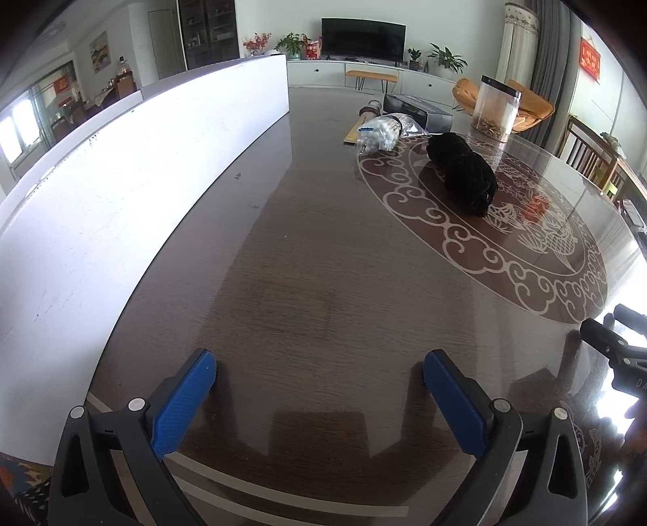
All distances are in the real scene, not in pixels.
Operator: What is the distance between the spot at pixel (317, 245) and the spot at pixel (290, 283), measured point to point?
Robot: 33 mm
Operator: What's the length of the vector from the spot at pixel (357, 353) to the spot at pixel (395, 281)?
Robot: 51 mm
Operator: Can you tell me which is farther away, the spot at pixel (451, 129) or the spot at pixel (395, 281)?
Robot: the spot at pixel (451, 129)
Operator: Measure how far the spot at pixel (498, 164) and the spot at pixel (206, 398) are from each other.
Robot: 410 mm
Operator: distance camera the spot at pixel (290, 283)
Robot: 142 mm
